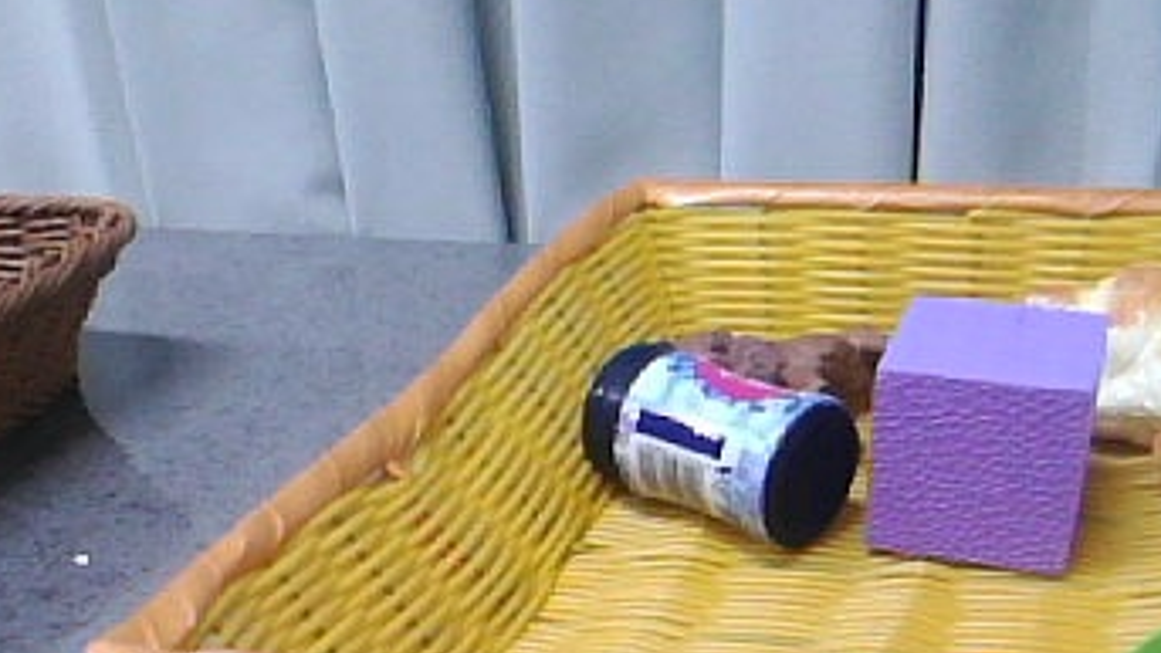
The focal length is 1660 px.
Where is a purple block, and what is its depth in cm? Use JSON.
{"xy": [990, 384], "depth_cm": 46.4}
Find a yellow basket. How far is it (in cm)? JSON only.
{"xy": [431, 634], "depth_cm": 44.3}
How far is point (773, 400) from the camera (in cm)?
49.6
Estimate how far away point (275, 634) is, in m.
0.389
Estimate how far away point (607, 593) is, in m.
0.495
